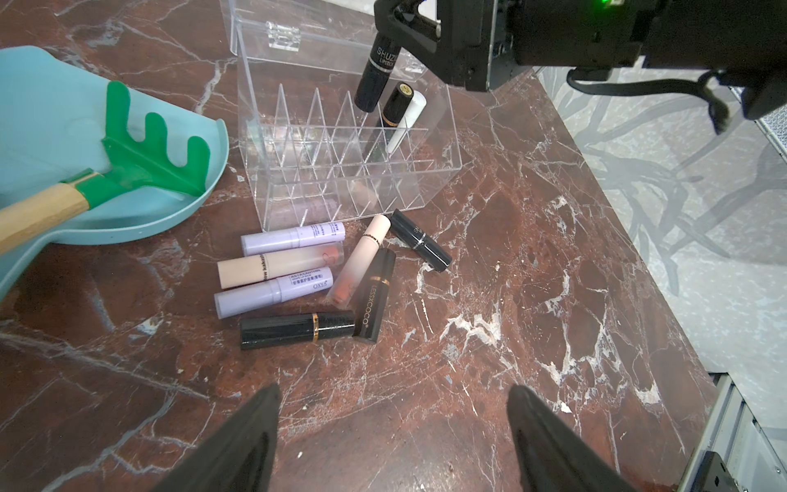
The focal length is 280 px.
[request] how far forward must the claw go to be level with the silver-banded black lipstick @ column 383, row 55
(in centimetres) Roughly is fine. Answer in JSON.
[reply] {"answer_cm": 19}
